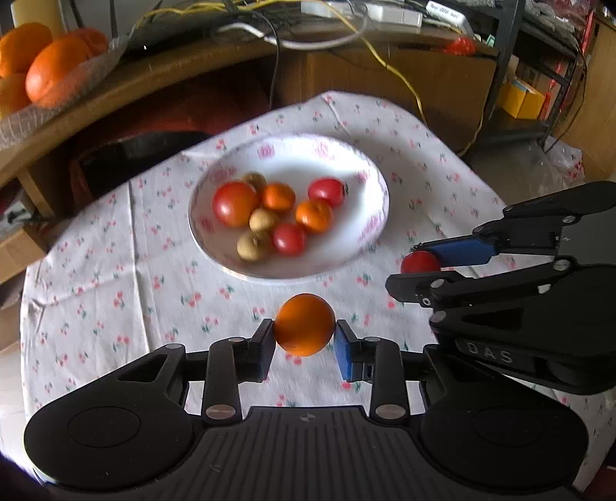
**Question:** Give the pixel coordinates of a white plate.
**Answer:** (370, 231)

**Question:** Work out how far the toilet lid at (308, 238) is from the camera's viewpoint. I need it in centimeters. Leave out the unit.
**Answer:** toilet lid not visible

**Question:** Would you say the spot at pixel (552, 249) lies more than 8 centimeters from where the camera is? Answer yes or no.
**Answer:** yes

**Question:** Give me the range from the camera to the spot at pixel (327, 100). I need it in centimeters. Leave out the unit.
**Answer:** 35.0

